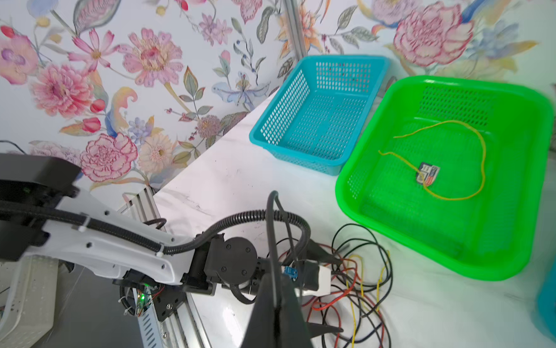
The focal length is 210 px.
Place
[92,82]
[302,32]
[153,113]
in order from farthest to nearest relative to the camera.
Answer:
[302,32]
[153,113]
[92,82]

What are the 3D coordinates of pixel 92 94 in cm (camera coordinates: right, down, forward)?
(-47.2, -18.8, 52.6)

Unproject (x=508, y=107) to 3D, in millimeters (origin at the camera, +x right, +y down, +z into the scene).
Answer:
(457, -122, 421)

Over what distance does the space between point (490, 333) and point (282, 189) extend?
42.9 cm

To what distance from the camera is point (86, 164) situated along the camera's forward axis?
1.956 ft

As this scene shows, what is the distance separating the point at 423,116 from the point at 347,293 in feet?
1.426

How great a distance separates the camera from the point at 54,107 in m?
0.496

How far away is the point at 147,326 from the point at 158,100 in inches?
21.68

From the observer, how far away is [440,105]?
0.496 metres

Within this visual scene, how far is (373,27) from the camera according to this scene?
0.553 m

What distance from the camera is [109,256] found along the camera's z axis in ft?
0.754

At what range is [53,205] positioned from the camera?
19.3 centimetres

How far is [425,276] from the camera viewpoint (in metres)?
0.377

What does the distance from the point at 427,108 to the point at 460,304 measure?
1.277 feet

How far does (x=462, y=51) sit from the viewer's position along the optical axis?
44.1 cm

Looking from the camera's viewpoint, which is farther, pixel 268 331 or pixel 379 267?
pixel 379 267

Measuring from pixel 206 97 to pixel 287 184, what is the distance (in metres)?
0.406

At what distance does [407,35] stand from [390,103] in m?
0.168

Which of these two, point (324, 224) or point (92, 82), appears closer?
point (324, 224)

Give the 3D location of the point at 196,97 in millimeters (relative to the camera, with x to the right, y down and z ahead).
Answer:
(-270, -234, 689)

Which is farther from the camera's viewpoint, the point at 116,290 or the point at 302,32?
the point at 302,32

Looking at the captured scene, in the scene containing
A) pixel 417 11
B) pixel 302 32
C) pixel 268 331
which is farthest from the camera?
pixel 302 32

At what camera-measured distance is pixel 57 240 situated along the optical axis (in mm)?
194
